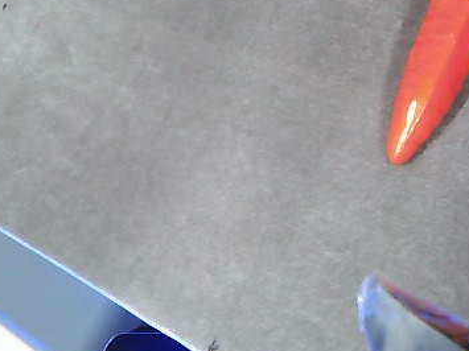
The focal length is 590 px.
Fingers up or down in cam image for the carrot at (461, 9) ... Up
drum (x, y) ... Can't see any drum
